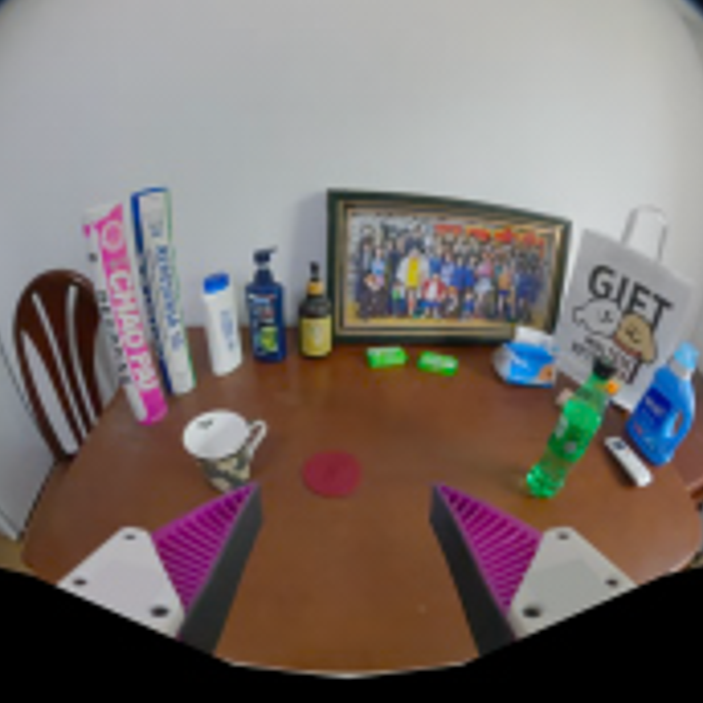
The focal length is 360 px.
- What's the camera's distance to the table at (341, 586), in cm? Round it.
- Somewhere near 37cm.
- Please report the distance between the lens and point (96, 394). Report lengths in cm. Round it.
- Around 83cm.
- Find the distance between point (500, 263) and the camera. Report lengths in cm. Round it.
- That's 80cm.
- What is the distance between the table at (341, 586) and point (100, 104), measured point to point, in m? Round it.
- Looks like 1.10m.
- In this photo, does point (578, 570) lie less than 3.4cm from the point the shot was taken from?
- no
